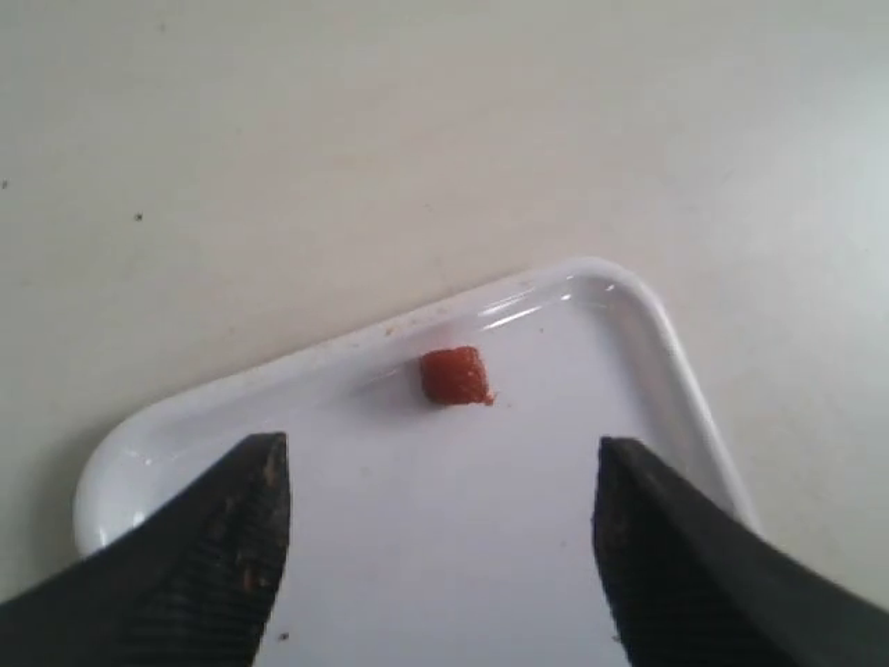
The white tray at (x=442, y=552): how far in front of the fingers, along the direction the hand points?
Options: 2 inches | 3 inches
3 inches
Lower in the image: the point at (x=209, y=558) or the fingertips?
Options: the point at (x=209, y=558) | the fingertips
the point at (x=209, y=558)
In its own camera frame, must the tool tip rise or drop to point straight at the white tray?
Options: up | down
down
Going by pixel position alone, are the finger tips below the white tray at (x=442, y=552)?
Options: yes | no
no
